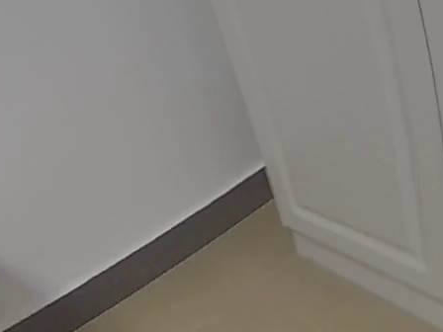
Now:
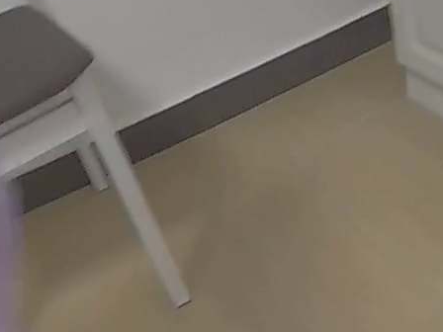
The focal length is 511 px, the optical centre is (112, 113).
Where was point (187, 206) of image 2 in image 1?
out of view
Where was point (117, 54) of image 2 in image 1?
[6, 248]
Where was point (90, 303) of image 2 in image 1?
out of view
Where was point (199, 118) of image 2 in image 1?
[94, 300]
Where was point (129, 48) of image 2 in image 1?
[16, 239]
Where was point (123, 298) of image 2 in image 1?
out of view
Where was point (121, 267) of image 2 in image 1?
out of view
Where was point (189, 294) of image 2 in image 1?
out of view
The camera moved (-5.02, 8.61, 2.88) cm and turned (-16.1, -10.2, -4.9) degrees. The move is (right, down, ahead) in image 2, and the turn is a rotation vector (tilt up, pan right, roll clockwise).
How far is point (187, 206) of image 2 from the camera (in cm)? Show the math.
In image 1: out of view, so can't triangulate
Depth by eye: about 93.5 cm
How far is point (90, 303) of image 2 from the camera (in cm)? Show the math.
In image 1: out of view, so can't triangulate
Depth by eye: about 82.1 cm
